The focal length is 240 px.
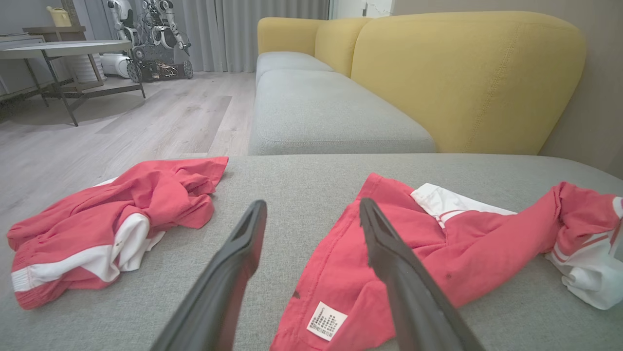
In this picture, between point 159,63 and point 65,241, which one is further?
point 159,63

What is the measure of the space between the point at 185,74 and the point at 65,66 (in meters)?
1.18

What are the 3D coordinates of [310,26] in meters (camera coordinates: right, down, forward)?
(-0.012, -1.673, 2.466)

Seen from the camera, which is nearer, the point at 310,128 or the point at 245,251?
the point at 245,251

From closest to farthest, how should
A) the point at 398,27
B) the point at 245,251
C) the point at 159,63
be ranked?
the point at 245,251
the point at 398,27
the point at 159,63

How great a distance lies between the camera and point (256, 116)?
0.81 meters

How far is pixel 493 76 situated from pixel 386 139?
1.002 feet

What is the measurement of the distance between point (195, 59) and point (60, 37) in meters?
1.54

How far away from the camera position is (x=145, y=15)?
260.7 cm

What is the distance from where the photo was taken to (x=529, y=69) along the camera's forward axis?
562mm

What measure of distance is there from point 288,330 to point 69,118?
89.82 inches

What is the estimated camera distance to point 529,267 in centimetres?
25.9

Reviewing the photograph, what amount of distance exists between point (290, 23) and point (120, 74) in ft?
6.66

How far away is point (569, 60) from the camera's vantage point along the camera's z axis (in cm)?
56.0

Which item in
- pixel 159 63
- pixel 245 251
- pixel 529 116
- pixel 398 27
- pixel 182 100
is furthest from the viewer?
pixel 159 63

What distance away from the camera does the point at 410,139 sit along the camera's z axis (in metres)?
0.69

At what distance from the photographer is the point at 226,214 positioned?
0.31 metres

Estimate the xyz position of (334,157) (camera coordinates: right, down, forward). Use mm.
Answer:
(47, -59, 489)

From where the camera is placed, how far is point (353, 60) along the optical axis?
1.51m

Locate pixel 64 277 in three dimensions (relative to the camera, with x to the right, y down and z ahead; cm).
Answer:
(-23.1, 8.5, 20.9)

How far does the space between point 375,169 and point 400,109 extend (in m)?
0.67

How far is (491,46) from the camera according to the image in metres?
0.59

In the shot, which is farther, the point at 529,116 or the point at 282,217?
the point at 529,116
